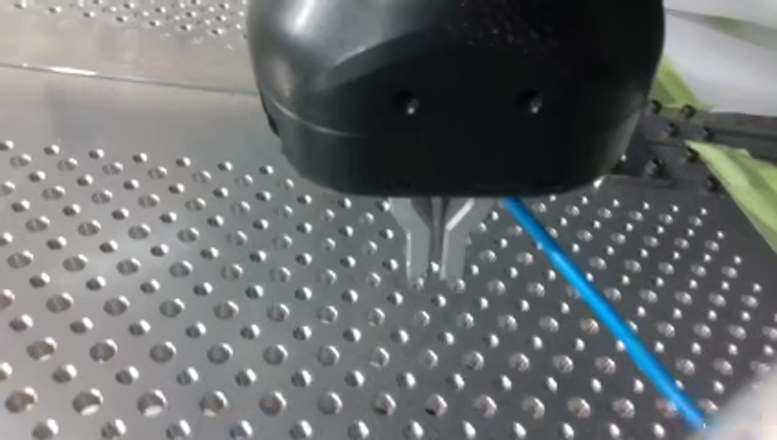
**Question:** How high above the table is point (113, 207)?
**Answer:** 0 millimeters

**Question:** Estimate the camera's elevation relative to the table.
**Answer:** 187 millimeters

